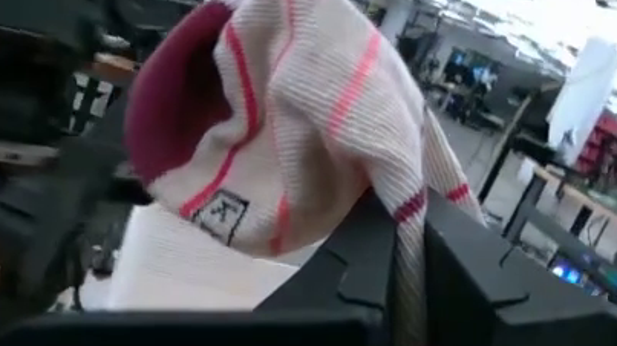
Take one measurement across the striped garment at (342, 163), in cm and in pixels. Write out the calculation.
Real size ≈ 5.2 cm
Endpoints: (267, 254), (412, 80)
Apparent size = √((412 − 267)² + (254 − 80)²) = 226 px
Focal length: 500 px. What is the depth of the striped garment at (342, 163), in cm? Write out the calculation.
Depth = focal length × real size ÷ apparent size = 500 × 5.2 ÷ 226 = 11.5 cm
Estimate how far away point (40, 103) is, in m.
0.26
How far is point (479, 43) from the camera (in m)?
4.91
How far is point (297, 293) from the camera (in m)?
0.06
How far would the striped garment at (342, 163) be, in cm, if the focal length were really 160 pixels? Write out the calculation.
Depth = focal length × real size ÷ apparent size = 160 × 5.2 ÷ 226 = 3.7 cm
